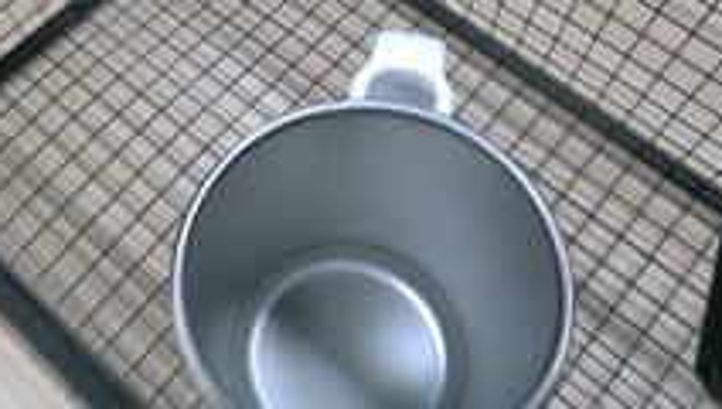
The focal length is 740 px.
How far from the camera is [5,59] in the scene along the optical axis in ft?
1.00

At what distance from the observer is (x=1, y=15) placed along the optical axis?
31.4cm

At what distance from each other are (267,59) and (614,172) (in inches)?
5.81

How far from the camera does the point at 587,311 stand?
280mm

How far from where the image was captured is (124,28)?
1.043ft

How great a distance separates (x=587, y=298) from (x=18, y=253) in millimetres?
214

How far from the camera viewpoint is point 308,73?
1.027 ft

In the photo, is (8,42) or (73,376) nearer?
(73,376)

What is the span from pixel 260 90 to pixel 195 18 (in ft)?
0.16

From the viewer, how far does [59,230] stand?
10.97 inches

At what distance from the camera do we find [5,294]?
0.871 ft

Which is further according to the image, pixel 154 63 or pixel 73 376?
pixel 154 63

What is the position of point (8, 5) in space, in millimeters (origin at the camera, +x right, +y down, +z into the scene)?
(-159, -90, 316)

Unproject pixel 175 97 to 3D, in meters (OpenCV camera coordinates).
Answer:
(-0.079, -0.045, 0.305)

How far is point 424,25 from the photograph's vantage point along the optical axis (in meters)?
0.33

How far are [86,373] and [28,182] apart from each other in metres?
0.08
